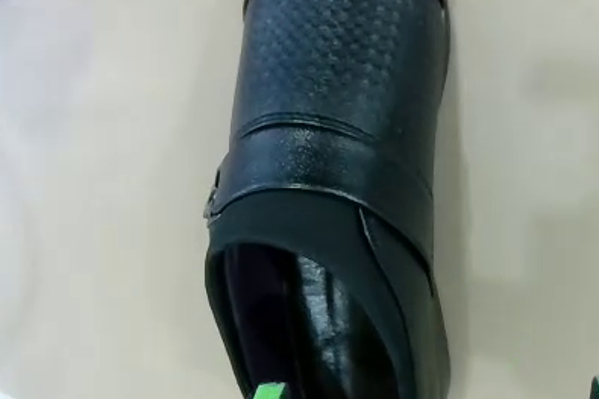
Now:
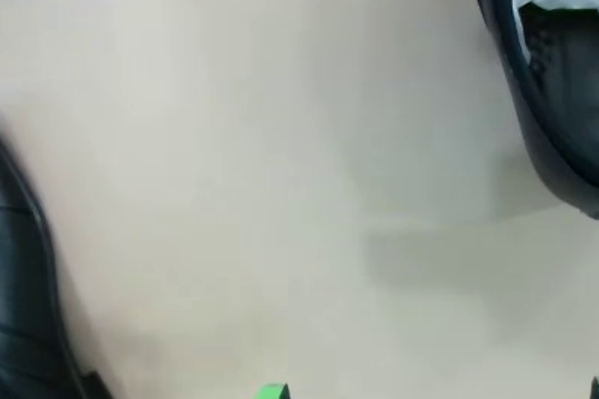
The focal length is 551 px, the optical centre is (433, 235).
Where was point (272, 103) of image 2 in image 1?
out of view
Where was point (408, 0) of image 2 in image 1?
out of view
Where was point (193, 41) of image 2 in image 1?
out of view
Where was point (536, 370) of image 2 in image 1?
out of view
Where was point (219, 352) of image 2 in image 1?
out of view
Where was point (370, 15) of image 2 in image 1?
out of view
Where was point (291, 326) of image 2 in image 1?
out of view
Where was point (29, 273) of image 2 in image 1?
[428, 93]
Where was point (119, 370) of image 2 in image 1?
[481, 284]
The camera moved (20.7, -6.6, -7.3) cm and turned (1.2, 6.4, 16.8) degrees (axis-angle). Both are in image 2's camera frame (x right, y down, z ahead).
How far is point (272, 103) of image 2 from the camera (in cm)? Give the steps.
Match in image 1: out of view, so can't triangulate
Depth: about 26.9 cm
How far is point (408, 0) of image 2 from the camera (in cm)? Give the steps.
Match in image 1: out of view, so can't triangulate
Depth: about 25.3 cm
